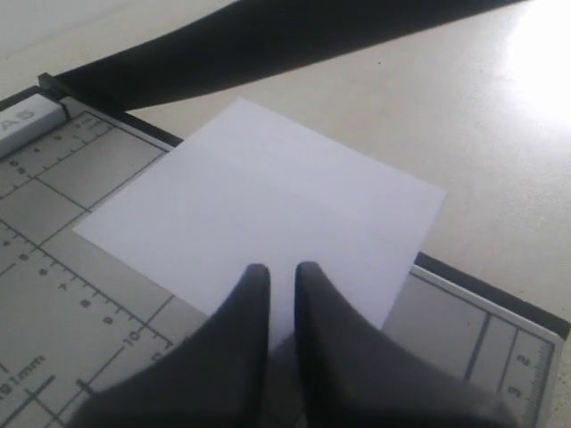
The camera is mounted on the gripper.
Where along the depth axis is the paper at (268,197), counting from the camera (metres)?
Looks like 0.186 m.
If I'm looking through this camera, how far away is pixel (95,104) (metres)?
Looks like 0.212 m.
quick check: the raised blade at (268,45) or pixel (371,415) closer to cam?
Pixel (371,415), by the look of it.
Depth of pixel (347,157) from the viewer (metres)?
That's 0.241 m.
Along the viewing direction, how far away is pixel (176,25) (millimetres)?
365 mm, roughly.
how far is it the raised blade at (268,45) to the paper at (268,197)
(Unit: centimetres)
I get 7.0 cm.
